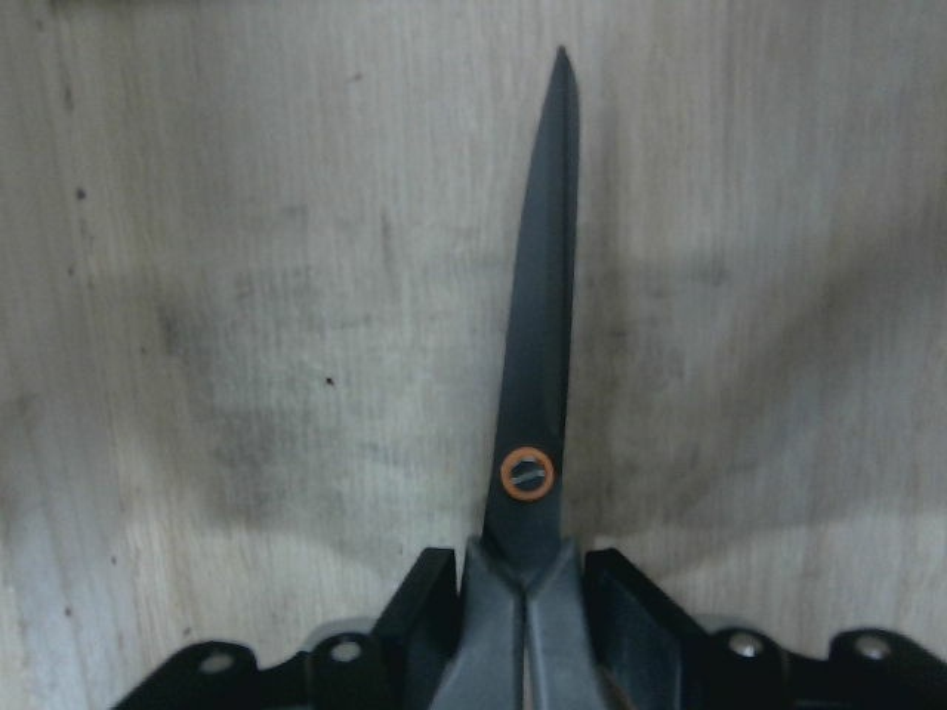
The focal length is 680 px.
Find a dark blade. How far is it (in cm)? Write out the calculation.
Location: (521, 531)
Edge pixels: (519, 576), (545, 100)
Apparent size = √((545 − 519)² + (576 − 100)²) = 477 px
Real size ≈ 9.3 cm
Distance = focal length × real size / apparent size = 680 × 9.3 / 477 = 13.3 cm
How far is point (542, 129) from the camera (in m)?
0.134
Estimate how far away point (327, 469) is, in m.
0.151
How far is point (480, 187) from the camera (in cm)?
14.0
